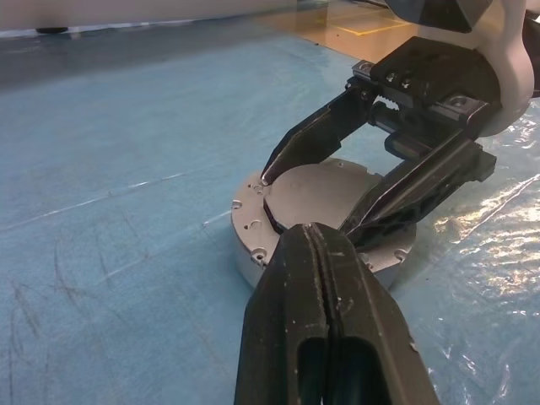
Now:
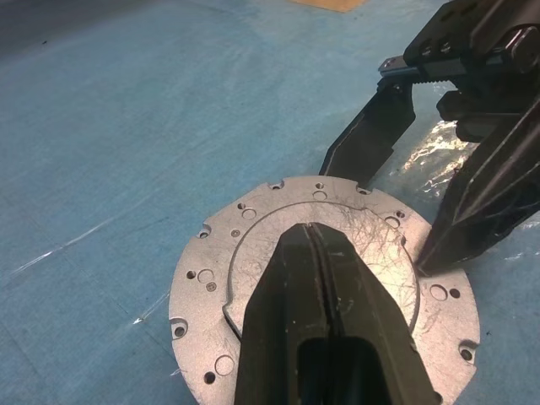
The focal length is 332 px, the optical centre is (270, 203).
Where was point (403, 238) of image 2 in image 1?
hidden
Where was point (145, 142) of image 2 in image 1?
[223, 131]
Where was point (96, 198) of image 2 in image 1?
[185, 158]
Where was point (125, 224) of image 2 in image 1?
[201, 174]
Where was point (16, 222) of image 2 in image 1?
[134, 161]
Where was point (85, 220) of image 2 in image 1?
[176, 168]
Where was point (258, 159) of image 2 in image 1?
hidden
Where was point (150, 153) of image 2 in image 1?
[226, 138]
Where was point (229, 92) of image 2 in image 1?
[289, 111]
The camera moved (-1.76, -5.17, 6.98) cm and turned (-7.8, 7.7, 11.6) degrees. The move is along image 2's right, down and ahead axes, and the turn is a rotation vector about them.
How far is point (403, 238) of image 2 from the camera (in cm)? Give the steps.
In image 1: hidden, so can't triangulate
Estimated depth ~ 11.6 cm
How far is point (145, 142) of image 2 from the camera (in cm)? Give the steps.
In image 1: (223, 131)
Lens distortion: small
Without the rotation = (223, 131) rotated by (7.8, -7.7, -11.6) degrees = (154, 96)
Parallax in y = 96 - 142 = -46 px
Pixels from centre = 96 - 203 = -107 px
Depth = (focal length * move down - pixels from centre * move ahead) / parallax = (332 * (-5.17) - (-107) * 6.98) / (-46) = (-1716.44 - (-746.86)) / (-46) = -969.58 / (-46) = 21.1 cm
